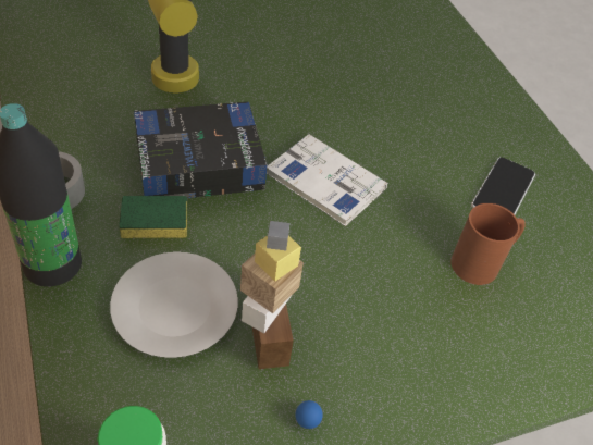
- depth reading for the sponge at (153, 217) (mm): 1151
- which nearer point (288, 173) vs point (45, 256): point (45, 256)
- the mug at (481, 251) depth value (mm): 1101
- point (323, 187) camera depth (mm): 1249
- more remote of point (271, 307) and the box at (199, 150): box at (199, 150)
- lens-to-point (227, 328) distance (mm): 1045
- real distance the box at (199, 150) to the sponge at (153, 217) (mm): 145
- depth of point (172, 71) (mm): 1379
